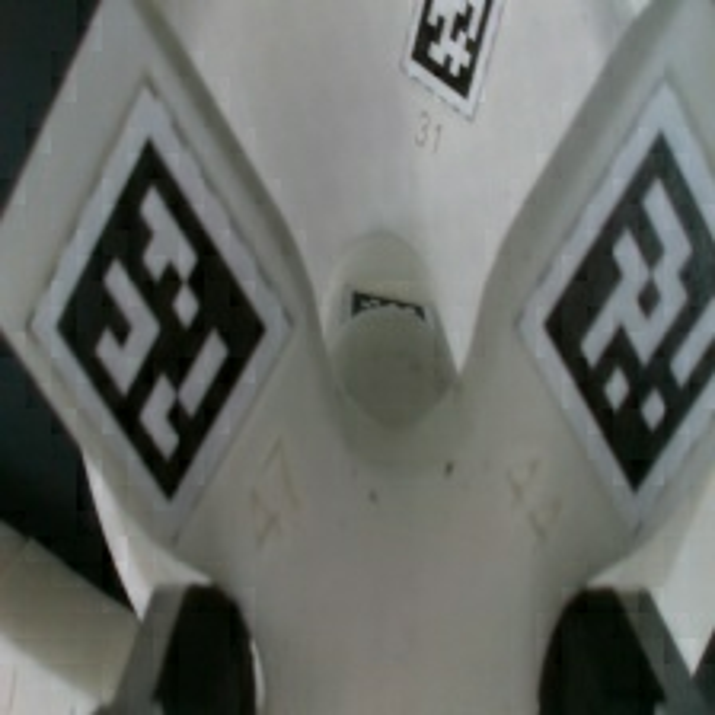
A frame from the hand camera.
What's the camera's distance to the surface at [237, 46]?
Approx. 16.2 centimetres.
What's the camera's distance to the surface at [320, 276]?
Approx. 17.6 centimetres.
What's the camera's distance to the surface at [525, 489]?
Approx. 6.7 centimetres.
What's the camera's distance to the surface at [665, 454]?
Approx. 6.4 centimetres.
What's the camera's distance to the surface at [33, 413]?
Approx. 18.9 centimetres.
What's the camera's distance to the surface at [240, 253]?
Approx. 6.0 centimetres.
